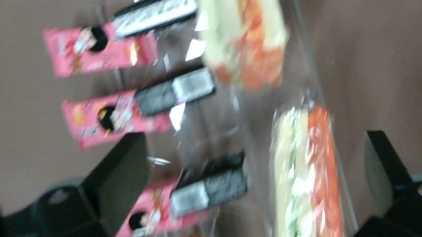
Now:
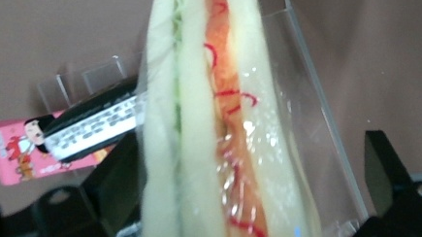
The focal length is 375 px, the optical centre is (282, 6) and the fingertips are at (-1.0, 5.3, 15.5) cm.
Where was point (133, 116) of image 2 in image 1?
[176, 8]
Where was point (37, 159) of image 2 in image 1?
[86, 57]
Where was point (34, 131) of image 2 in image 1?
[88, 34]
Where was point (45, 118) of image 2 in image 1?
[96, 26]
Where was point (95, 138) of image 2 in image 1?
[148, 21]
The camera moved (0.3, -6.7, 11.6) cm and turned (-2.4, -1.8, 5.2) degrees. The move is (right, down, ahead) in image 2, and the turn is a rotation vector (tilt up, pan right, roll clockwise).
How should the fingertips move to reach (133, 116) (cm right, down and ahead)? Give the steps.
Match in image 1: (176, 8)
Lens distortion: small
Without the rotation = (176, 8) rotated by (2.4, 1.8, -5.2) degrees = (188, 1)
Disparity in y = 1 − 116 = -115 px
Pixels from centre = 1 − 6 = -5 px
Depth = (focal length × move down − pixels from centre × move ahead) ÷ disparity = (375 × (-6.7) − (-5) × 11.6) ÷ (-115) = (-2512.5 − (-58)) ÷ (-115) = -2454.5 ÷ (-115) = 21.3 cm
Right of the camera = (x − centre x) × depth ÷ focal length = (133 − 282) × 21.3 ÷ 375 = -8.5 cm
Down from the camera = (y − centre y) × depth ÷ focal length = (116 − 6) × 21.3 ÷ 375 = 6.2 cm
From the fingertips = (right, down, depth) − fingertips = (-8.5, 6.2, 21.3) − (-1.0, 5.3, 15.5) = (-7.5, 0.9, 5.8) cm
If I closed now, would that point be between the fingertips? no
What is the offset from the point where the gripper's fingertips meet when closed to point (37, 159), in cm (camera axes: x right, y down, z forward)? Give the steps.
Match in image 1: (86, 57)
Lens distortion: small
Without the rotation = (86, 57) rotated by (2.4, 1.8, -5.2) degrees = (106, 57)
Disparity in y = 57 − 159 = -102 px
Pixels from centre = 57 − 6 = 51 px
Depth = (focal length × move down − pixels from centre × move ahead) ÷ disparity = (375 × (-6.7) − 51 × 11.6) ÷ (-102) = (-2512.5 − 591.6) ÷ (-102) = -3104.1 ÷ (-102) = 30.4 cm
Right of the camera ≈ -20.2 cm
Down from the camera ≈ 12.6 cm
From the fingertips = (right, down, depth) − fingertips = (-20.2, 12.6, 30.4) − (-1.0, 5.3, 15.5) = (-19.2, 7.3, 14.9) cm
If I closed now, would that point be between the fingertips? no
